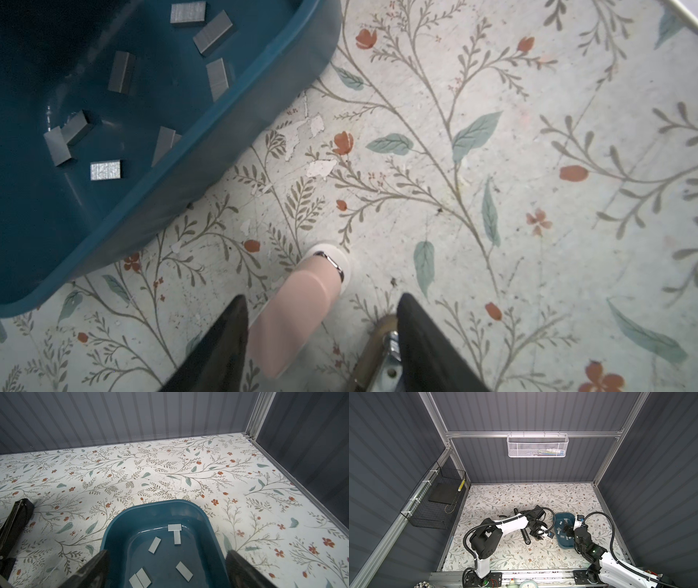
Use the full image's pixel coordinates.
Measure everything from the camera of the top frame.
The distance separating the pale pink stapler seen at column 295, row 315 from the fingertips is 2.4 centimeters.
